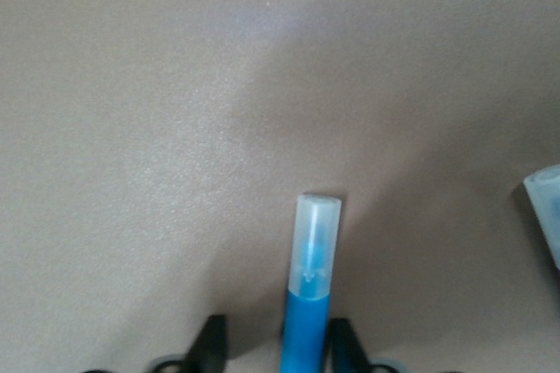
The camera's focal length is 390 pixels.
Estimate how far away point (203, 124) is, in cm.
14.3
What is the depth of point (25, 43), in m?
0.142
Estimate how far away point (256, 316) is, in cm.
15.5
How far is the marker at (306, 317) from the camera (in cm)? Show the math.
True size ≈ 1.5 cm
Endpoints: (286, 315), (326, 319)
Apparent size = sqrt((326 - 286)^2 + (319 - 315)^2) = 40 px
Distance from the camera = focal length * true size / apparent size = 390 * 1.5 / 40 = 14.6 cm
